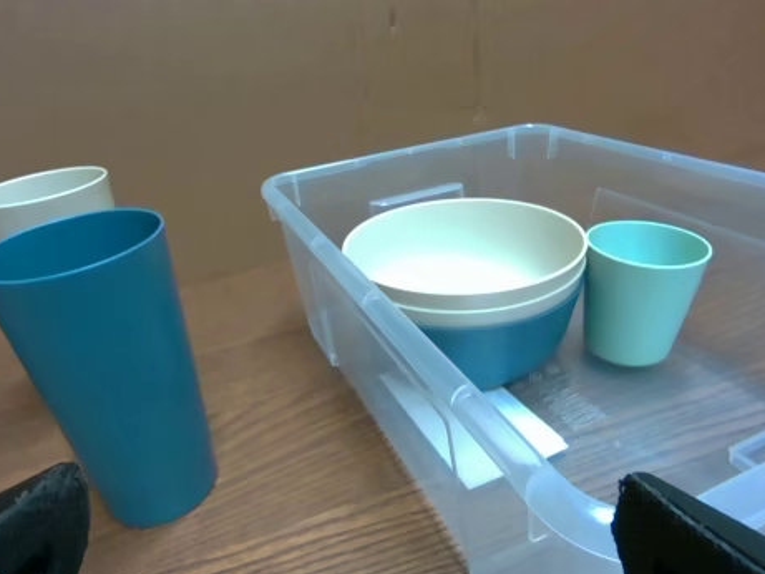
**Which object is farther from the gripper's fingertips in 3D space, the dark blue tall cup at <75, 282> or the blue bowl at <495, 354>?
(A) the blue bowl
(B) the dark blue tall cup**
A

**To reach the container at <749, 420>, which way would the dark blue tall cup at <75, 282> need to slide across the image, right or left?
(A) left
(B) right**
B

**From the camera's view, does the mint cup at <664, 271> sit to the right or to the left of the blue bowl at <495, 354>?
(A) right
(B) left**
A

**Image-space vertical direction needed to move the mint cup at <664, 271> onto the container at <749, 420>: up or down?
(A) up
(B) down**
B

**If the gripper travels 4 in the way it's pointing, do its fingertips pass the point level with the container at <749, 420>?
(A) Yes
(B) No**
B

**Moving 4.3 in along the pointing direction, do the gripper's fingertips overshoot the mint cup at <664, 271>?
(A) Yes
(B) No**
B

